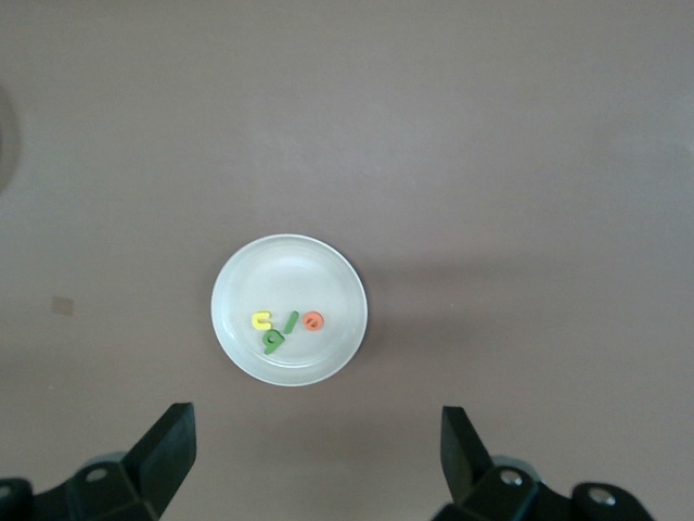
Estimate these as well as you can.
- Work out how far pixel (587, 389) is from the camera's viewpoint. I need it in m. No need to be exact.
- Around 0.55 metres
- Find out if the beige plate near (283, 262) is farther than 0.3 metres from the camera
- Yes
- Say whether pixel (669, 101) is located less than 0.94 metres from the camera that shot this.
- Yes
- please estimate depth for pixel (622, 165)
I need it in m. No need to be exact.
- Around 0.52 metres
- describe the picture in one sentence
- A white plate holding a few small colourful letter- or number-shaped pieces sits on a plain greyish-beige surface, with two dark gripper fingers at the bottom edge.
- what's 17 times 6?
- 17 times 6 is 102.
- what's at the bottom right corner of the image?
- It's a black gripper finger with metallic screws.
